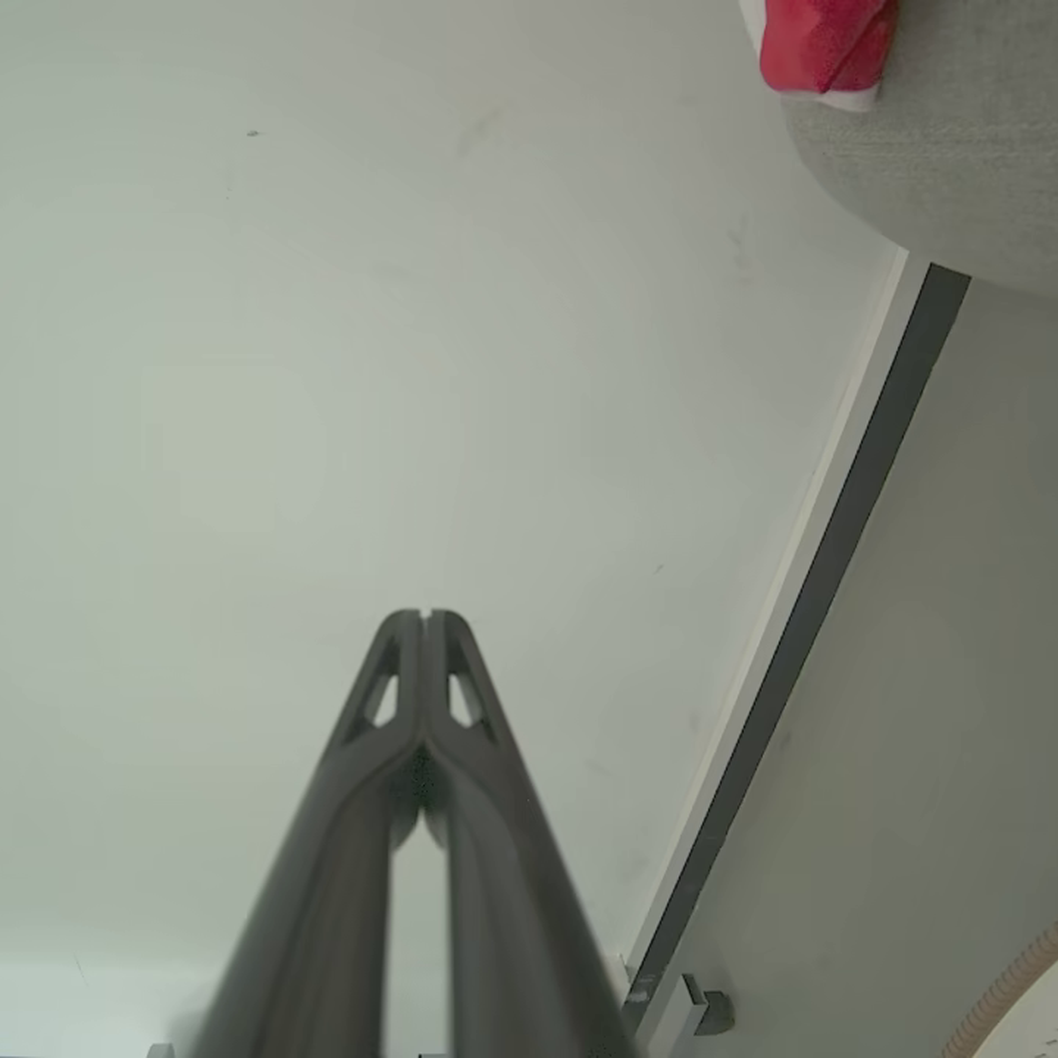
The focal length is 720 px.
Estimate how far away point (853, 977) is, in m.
0.683
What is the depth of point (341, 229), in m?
0.543
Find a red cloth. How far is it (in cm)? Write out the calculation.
Location: (836, 68)
Edges: (761, 47), (888, 47)
Span in pixels = 888 − 761 = 127 px
True span ≈ 4.2 cm
Distance = focal length × true span ÷ span in pixels = 720 × 4.2 ÷ 127 = 23.8 cm
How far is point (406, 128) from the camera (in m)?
0.511
